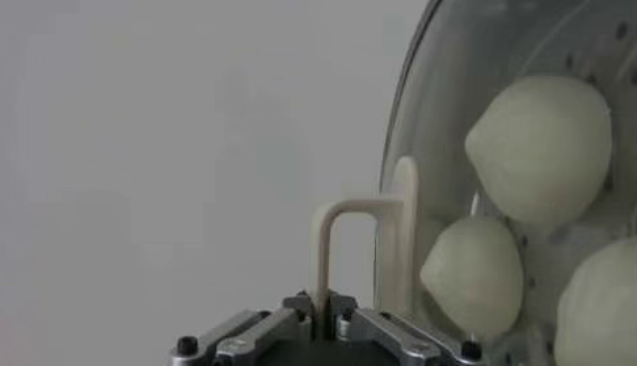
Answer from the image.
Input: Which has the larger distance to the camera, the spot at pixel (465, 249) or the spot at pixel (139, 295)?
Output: spot at pixel (139, 295)
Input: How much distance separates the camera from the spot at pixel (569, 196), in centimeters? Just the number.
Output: 20
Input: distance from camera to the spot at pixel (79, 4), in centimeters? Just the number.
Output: 46
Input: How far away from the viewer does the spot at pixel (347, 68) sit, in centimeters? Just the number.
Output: 49
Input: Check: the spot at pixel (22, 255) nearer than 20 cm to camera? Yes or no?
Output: no
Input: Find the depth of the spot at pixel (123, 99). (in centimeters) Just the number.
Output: 47
